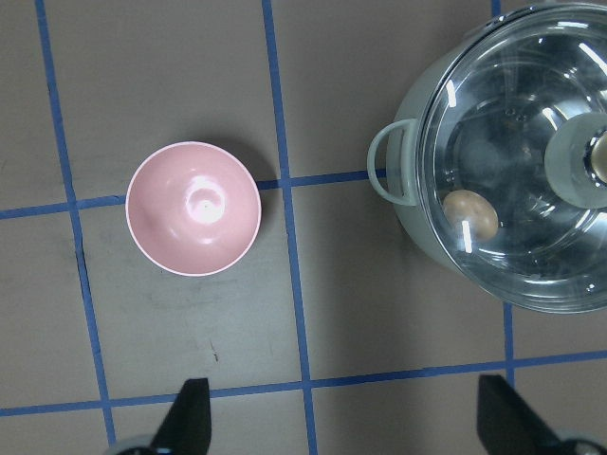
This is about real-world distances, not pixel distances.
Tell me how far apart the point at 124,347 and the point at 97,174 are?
20.2cm

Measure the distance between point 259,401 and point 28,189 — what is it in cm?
35.8

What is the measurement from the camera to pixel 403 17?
467mm

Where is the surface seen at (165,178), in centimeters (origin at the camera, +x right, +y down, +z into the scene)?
(-15.1, -5.1, 46.7)

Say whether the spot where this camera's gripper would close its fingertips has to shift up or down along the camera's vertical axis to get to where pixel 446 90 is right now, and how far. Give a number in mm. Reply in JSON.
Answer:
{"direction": "up", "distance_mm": 167}

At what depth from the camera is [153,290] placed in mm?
505

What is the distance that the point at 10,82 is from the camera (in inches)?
18.71

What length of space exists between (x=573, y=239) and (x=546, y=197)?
0.049 meters

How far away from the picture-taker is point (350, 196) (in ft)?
1.611

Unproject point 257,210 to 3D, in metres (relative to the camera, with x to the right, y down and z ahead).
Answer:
(-0.051, -0.016, 0.444)

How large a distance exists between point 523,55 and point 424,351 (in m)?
0.329

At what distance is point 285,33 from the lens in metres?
0.469

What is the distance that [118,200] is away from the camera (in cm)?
49.2

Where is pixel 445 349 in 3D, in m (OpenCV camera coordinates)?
(0.161, 0.144, 0.514)

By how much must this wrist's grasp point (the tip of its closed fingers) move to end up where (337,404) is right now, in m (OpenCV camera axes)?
(0.023, 0.153, 0.362)

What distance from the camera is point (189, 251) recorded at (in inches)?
18.82

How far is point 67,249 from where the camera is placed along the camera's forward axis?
499mm

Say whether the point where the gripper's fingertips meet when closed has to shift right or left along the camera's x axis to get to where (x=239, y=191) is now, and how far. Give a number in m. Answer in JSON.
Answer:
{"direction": "left", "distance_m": 0.085}

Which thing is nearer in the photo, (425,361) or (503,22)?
(503,22)

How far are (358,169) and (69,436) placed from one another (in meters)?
0.470

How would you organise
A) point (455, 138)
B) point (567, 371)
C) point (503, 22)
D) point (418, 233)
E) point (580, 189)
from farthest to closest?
1. point (567, 371)
2. point (455, 138)
3. point (418, 233)
4. point (503, 22)
5. point (580, 189)

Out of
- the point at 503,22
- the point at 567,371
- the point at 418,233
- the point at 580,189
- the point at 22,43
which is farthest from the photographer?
the point at 567,371

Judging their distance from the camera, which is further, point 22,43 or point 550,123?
point 22,43

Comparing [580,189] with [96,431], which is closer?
[580,189]

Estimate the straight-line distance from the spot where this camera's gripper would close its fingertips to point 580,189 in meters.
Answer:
0.252

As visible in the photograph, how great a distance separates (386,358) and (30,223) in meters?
0.436

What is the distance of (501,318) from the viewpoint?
50.9cm
